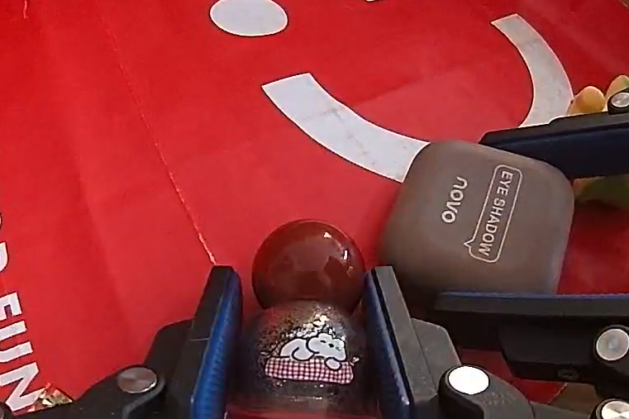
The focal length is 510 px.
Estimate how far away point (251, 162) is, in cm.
15.3
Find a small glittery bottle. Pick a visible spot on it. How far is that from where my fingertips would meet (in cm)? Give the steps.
Where the fingertips would meet: pixel (297, 285), depth ≈ 13.1 cm
Small glittery bottle: pixel (303, 381), depth ≈ 8.4 cm
Forward = object depth - fingertip depth = 8.4 - 13.1 = -4.7 cm
Right of the fingertips ≈ 0.1 cm
Down from the fingertips ≈ 0.6 cm
Distance = sqrt(forward^2 + right^2 + down^2) = sqrt((-4.7)^2 + 0.1^2 + 0.6^2) = 4.7 cm
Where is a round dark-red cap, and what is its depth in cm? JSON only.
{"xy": [307, 263], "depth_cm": 10.9}
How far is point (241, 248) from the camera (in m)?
0.135
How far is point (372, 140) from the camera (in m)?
0.163
